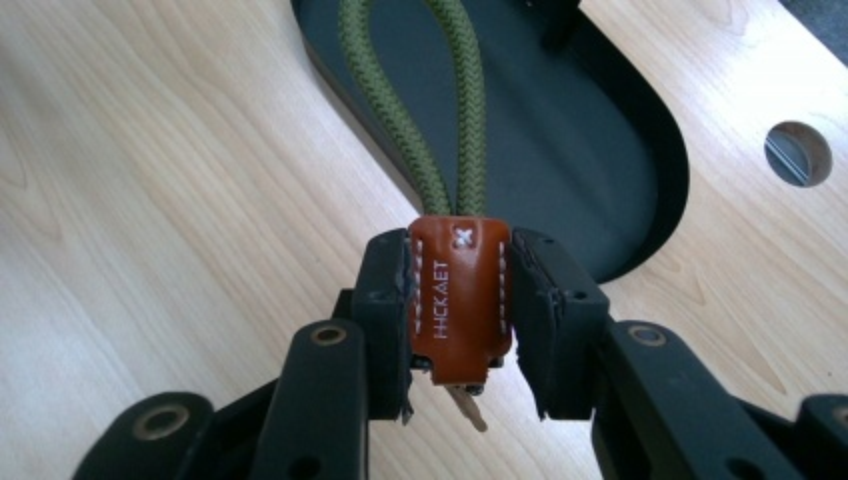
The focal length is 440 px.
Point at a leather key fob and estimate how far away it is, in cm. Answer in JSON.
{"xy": [457, 301], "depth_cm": 9.6}
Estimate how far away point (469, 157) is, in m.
0.104
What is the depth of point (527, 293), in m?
0.087
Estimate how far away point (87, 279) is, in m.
0.250
